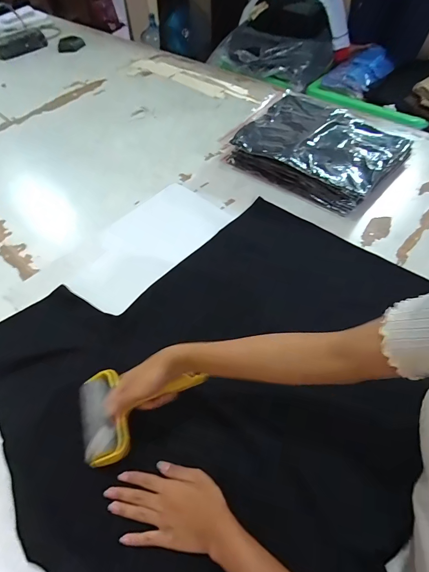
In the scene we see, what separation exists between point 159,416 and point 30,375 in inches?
8.86

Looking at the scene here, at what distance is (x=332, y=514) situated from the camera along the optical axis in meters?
0.381

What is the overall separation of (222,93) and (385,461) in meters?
1.133

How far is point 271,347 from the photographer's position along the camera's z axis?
37.7 cm

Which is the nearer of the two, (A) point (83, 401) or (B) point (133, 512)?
(B) point (133, 512)

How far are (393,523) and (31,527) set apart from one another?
429 millimetres

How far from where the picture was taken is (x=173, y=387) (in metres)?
0.419

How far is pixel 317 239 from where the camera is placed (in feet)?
2.087

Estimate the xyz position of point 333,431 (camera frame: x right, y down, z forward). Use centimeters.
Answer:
(16.2, 19.8, 42.3)

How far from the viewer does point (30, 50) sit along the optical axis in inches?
55.63

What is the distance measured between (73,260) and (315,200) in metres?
0.543

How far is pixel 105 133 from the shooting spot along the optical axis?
0.934m

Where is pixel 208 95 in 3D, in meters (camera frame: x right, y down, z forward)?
(-0.020, -0.641, 1.050)

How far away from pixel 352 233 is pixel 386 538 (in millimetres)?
525

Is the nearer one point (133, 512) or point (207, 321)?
point (133, 512)

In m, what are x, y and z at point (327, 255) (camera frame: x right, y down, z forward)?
(0.221, -0.059, 0.608)

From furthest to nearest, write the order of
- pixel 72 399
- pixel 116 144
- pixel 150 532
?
pixel 116 144 > pixel 72 399 > pixel 150 532

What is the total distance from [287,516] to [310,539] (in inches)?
1.26

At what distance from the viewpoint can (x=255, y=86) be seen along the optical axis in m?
1.143

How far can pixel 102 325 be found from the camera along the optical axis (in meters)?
0.546

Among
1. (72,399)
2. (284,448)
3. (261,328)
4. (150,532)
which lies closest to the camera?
(150,532)

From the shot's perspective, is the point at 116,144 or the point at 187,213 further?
the point at 116,144

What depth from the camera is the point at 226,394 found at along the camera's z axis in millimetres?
467
